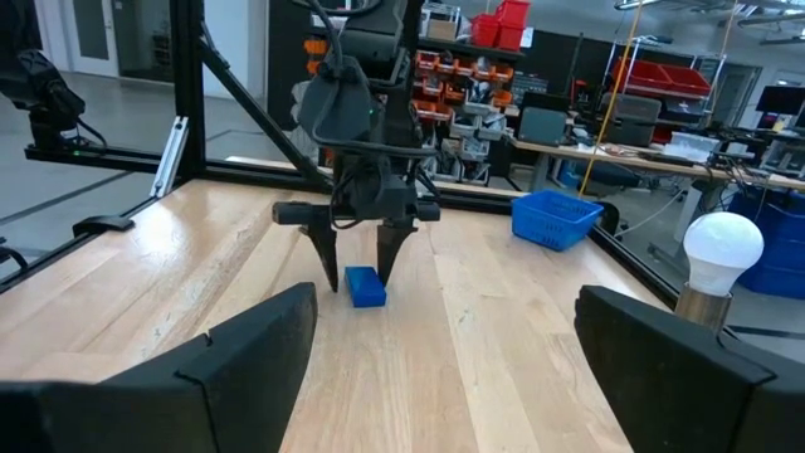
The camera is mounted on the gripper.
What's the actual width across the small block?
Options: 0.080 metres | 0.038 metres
0.038 metres
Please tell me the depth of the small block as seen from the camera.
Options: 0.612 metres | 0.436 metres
0.436 metres
